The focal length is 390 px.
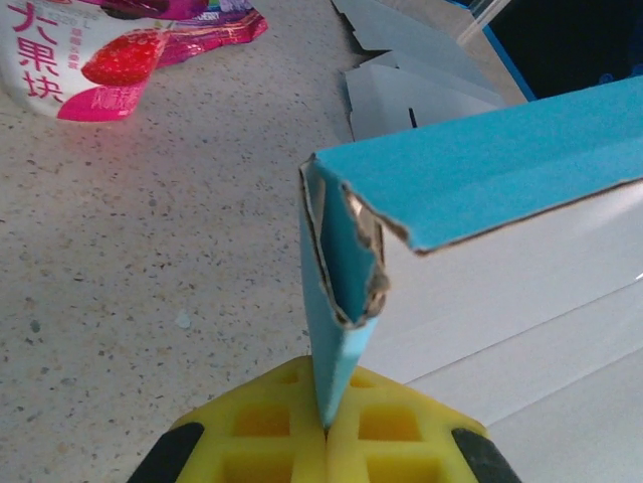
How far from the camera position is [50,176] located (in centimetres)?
20.1

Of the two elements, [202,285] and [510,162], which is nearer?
[510,162]

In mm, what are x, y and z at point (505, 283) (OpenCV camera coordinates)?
(71, 16, 150)

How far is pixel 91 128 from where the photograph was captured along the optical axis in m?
0.225

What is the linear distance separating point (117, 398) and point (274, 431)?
13.8 cm

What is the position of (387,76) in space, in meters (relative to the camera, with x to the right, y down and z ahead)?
(0.062, -0.154, 0.366)

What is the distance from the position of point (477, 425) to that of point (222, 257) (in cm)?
19.0

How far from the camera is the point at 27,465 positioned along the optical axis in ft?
0.492

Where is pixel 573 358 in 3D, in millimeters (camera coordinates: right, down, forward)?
(121, 57, 187)

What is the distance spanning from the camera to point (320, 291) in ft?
0.193

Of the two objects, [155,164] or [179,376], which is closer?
[179,376]

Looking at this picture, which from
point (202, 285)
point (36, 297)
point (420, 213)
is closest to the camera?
point (420, 213)

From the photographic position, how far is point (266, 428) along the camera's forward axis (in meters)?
0.071

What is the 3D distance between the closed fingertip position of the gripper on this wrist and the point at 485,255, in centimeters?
7.4

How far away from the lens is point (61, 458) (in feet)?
0.510

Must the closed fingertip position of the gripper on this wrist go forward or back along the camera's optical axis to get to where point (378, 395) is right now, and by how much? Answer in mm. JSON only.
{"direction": "back", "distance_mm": 20}

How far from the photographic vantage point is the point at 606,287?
18.6cm

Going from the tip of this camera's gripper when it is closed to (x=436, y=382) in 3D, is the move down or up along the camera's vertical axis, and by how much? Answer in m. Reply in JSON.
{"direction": "down", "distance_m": 0.026}

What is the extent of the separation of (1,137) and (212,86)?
0.138 m

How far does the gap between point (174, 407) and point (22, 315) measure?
0.078m

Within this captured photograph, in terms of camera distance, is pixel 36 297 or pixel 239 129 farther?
pixel 239 129

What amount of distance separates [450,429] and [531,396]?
0.147 meters

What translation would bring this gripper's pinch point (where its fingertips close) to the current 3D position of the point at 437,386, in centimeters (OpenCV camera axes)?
(4.8, 2.8, 7.2)

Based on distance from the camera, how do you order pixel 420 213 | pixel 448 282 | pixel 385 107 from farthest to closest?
pixel 385 107 → pixel 448 282 → pixel 420 213

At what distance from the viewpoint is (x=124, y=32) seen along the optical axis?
172 mm

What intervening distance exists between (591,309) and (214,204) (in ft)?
0.703

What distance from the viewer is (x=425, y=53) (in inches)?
18.16
